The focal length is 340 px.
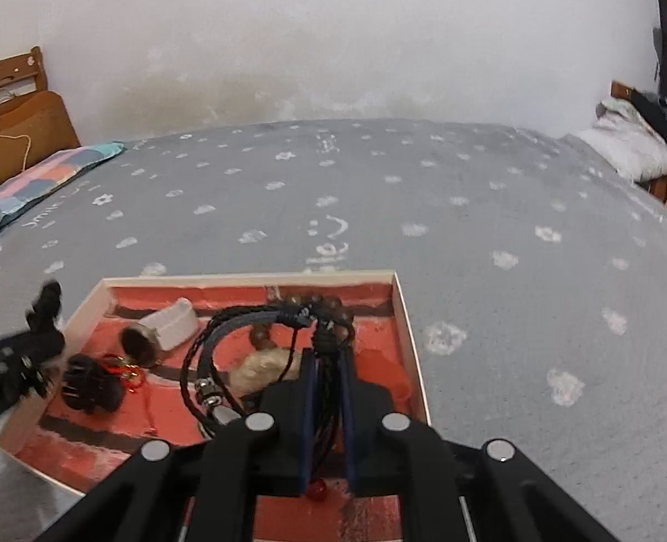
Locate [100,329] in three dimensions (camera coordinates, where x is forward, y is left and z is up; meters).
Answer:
(0.307, 0.255, -0.064)

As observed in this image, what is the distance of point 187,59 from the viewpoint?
41.82 inches

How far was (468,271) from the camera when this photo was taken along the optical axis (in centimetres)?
37.4

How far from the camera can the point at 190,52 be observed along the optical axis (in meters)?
1.046

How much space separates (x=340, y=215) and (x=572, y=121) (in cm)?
136.5

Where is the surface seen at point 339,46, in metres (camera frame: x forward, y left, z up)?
(1.058, -0.027, 0.826)

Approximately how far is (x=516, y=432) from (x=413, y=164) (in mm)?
622

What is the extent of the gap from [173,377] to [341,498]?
6.76 inches

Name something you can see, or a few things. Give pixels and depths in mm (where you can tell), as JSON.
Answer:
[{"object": "patchwork pillow", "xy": [10, 204]}, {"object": "white clip", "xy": [173, 322], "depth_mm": 270}, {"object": "black cord bracelet", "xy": [225, 347]}]

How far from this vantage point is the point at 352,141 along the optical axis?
89.5cm

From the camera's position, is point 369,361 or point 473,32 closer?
point 369,361

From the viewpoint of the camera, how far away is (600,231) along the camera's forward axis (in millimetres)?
453

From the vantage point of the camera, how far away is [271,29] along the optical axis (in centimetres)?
101.5

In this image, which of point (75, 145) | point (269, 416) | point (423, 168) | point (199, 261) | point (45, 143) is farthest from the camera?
point (75, 145)

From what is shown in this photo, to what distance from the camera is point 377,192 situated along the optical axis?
583 mm

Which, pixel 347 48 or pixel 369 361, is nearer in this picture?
pixel 369 361

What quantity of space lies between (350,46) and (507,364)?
3.972 ft

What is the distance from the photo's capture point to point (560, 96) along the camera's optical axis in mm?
1087
